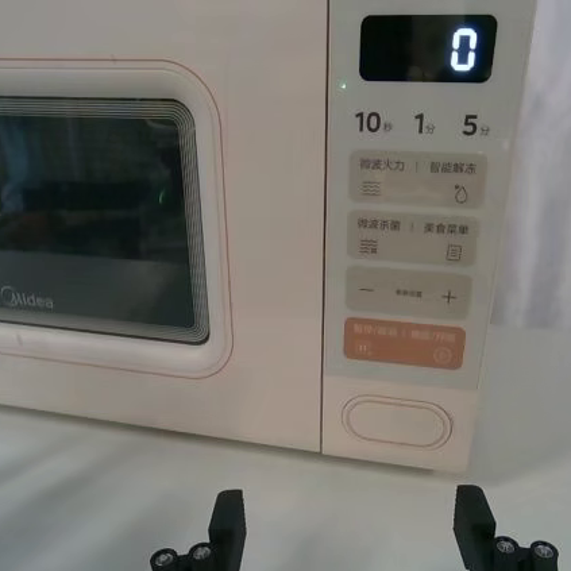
Let me know the length of the button @ <396, 423>. Measure in inches.
Answer:
2.2 in.
Which one is less deep in the scene, the display @ <429, 50> or the button @ <396, 423>?
Answer:
The display.
